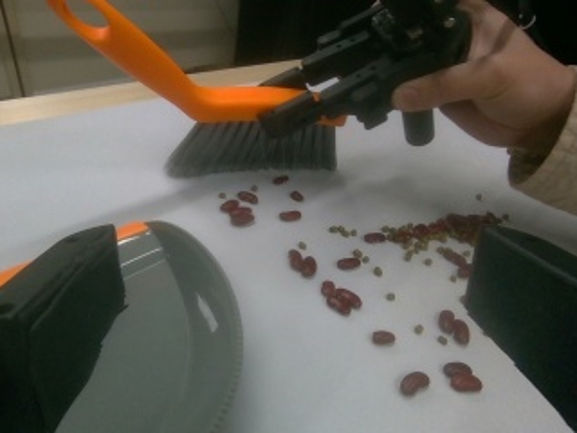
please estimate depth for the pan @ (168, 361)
About 17.7 cm.
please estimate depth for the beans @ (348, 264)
About 25.3 cm.
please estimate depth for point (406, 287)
About 24.8 cm.
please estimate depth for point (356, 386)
About 18.8 cm.
